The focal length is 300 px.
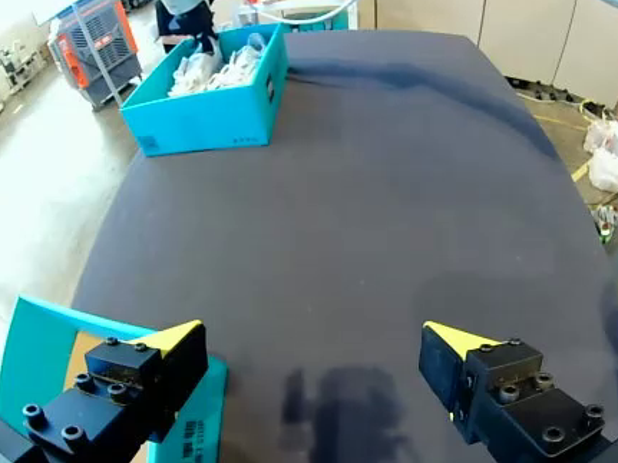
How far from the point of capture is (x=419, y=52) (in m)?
0.78

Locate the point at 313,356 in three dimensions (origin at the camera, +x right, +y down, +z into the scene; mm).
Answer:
(5, 155, 355)

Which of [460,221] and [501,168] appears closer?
[460,221]

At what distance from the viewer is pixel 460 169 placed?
1.622ft

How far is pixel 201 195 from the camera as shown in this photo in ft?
1.72

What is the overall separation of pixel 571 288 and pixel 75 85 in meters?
3.81

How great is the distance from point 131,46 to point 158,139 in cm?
300.7

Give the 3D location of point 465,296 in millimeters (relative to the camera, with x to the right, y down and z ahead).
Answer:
(213, 91, 370)

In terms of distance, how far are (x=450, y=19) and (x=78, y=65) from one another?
10.961 feet

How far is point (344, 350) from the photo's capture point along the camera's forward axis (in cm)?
35.5

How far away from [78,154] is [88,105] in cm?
111.2

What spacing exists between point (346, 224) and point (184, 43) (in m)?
0.71

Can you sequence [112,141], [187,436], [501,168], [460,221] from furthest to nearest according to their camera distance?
[112,141] → [501,168] → [460,221] → [187,436]

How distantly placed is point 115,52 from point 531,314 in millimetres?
3589

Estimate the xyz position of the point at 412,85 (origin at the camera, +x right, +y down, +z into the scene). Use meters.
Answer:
(0.257, -0.361, 0.660)

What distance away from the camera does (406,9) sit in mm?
1700

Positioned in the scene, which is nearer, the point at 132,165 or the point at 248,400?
the point at 248,400

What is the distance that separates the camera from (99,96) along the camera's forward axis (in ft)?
8.00

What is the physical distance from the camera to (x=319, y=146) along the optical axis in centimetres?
56.0

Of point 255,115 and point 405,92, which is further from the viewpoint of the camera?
point 405,92

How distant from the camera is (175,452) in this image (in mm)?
208

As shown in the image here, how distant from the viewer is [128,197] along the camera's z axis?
549mm

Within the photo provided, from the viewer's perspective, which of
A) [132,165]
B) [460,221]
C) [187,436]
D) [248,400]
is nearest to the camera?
[187,436]
